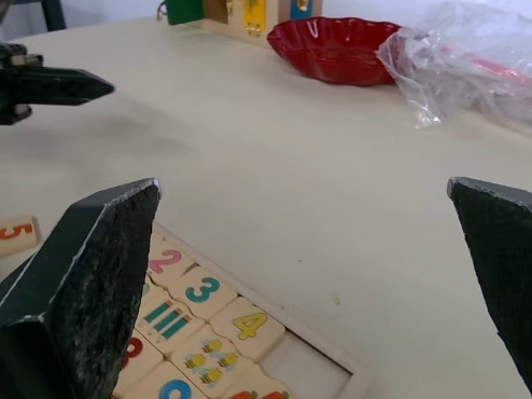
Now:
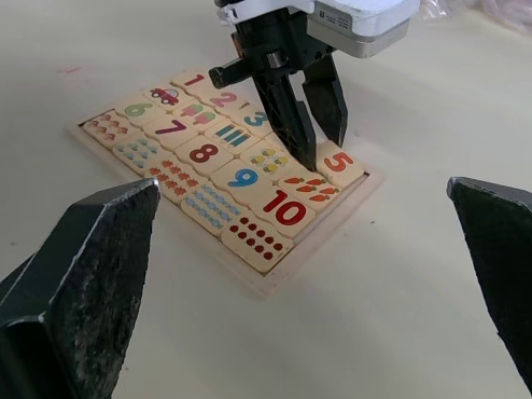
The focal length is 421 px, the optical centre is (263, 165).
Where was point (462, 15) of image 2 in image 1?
[458, 118]
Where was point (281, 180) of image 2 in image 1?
[224, 398]
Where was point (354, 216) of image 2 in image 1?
out of view
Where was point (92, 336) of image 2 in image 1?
on the gripper
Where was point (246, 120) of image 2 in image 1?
[188, 293]
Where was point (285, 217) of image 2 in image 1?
out of view
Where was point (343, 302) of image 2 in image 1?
out of view
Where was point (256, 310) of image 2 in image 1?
out of view
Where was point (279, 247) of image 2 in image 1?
out of view
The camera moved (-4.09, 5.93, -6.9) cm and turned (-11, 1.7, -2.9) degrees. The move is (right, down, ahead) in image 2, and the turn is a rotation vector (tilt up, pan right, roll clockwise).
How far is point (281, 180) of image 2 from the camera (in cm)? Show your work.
In image 1: (224, 398)
Lens distortion: small
Without the rotation = (224, 398) rotated by (11, -1.7, 2.9) degrees = (206, 300)
Shift in y = 300 - 180 = 120 px
Pixels from centre = 300 - 165 = 135 px
Depth = (focal length · move down - pixels from centre · move ahead) / shift = (421 · 5.93 - 135 · (-6.9)) / 120 = (2496.53 - (-931.5)) / 120 = 3428.03 / 120 = 28.6 cm
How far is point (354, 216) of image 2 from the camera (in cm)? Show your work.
In image 1: out of view, so can't triangulate
Depth by eye ≈ 26.8 cm
